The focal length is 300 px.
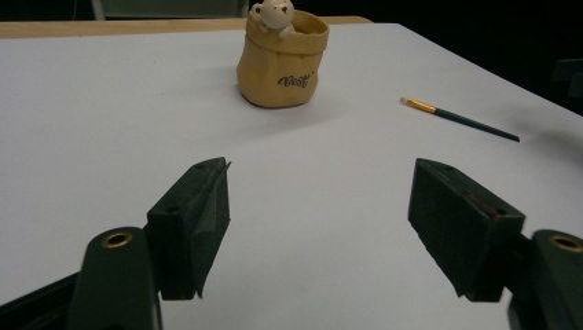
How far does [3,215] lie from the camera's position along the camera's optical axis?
0.555 ft

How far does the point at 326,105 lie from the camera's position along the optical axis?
0.34m

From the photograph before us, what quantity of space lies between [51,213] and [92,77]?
164 mm

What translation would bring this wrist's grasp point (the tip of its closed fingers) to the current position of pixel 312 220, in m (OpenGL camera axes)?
(0.005, -0.032, -0.100)

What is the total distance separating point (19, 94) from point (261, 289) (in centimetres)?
25.8

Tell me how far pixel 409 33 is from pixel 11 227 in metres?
0.67

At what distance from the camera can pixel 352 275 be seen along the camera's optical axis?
0.616 feet

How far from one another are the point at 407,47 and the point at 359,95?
25.5cm

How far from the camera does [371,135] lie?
30.9cm

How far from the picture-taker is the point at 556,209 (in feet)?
0.92

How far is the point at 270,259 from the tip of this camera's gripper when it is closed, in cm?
9.0

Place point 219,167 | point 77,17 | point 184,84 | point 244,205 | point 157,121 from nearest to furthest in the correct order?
point 219,167 < point 244,205 < point 157,121 < point 184,84 < point 77,17

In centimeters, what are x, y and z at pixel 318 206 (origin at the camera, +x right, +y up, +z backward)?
(2.0, -3.1, -22.4)

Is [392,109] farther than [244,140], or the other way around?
[392,109]

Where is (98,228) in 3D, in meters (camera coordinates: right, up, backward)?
(-0.114, -0.038, -0.175)

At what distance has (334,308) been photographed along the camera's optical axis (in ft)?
0.56

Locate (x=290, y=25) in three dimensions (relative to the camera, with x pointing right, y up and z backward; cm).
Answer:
(-0.1, 11.9, -25.2)

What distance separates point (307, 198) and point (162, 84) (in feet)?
0.63

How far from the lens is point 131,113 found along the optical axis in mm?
257

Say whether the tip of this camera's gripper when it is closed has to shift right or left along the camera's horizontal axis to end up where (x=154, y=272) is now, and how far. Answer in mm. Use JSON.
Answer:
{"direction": "left", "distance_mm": 38}

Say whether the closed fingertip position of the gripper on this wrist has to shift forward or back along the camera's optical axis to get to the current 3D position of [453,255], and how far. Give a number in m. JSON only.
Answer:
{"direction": "back", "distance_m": 0.034}

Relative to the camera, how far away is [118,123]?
0.805 feet

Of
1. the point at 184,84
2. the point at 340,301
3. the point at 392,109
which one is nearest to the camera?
the point at 340,301

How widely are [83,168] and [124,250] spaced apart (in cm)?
18.1

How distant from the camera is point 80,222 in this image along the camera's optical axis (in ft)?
0.58

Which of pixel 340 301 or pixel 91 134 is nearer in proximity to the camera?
pixel 340 301

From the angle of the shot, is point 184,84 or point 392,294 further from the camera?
point 184,84
